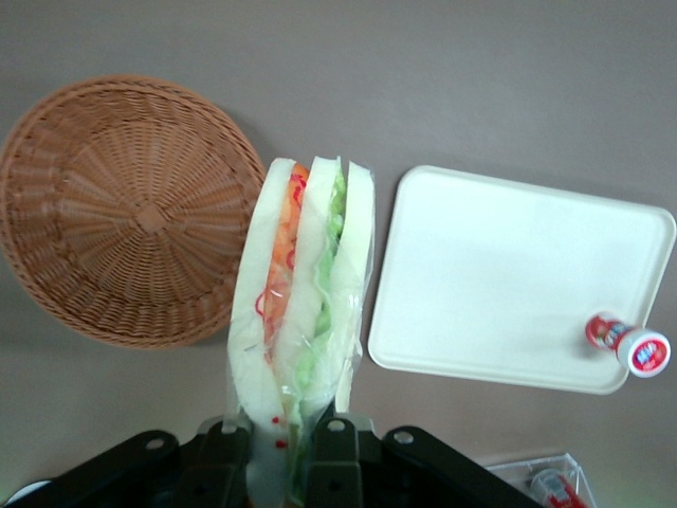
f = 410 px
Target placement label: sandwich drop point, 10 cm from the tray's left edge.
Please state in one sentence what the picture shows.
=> The picture shows a gripper holding a wrapped sandwich between a round woven basket and a white rectangular tray on a grey surface.
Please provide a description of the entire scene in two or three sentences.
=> A black gripper holds a sandwich in clear wrapping above a plain grey surface. A round brown woven basket lies to the left, and a white rectangular tray lies to the right with a small red and white bottle at its lower right corner. Part of a clear container holding a red and white object is visible near the bottom edge.
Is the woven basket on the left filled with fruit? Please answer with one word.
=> No
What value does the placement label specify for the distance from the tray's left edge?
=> The label specifies a value of 10 cm.
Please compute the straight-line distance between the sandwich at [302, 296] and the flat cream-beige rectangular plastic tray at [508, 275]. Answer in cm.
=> 46.7 cm
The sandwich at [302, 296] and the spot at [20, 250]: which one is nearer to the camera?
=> The sandwich at [302, 296]
